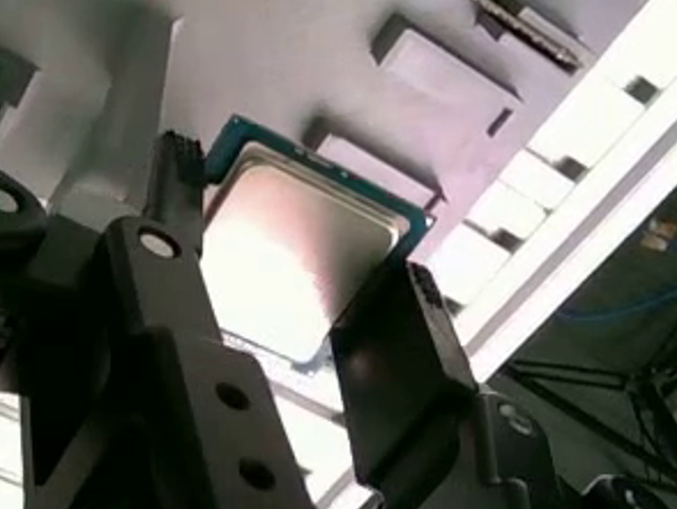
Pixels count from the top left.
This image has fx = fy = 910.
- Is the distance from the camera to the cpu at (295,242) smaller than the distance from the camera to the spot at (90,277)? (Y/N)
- N
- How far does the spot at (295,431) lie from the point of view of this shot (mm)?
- 449 mm
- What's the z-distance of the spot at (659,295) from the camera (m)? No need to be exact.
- 1.52 m
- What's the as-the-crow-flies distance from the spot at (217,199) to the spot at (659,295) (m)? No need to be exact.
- 1.48 m
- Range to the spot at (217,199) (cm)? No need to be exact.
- 14 cm
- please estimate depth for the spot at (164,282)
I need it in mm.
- 102 mm
